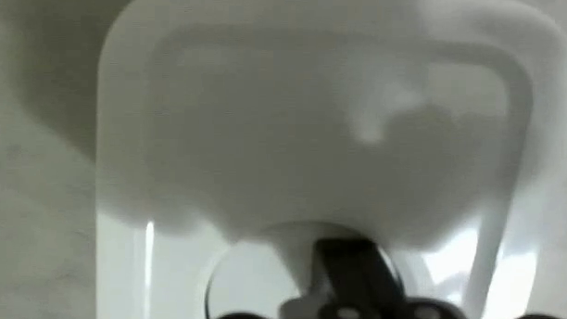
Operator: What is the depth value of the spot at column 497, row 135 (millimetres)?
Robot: Approximately 163mm.
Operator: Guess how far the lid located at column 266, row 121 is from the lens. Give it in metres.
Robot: Approximately 0.162m.
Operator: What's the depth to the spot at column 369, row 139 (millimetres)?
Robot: Approximately 163mm.
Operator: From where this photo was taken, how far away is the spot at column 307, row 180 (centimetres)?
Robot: Approximately 16.7cm.
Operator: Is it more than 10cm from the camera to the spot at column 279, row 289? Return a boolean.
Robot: True
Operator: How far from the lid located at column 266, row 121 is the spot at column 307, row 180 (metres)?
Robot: Approximately 0.018m.
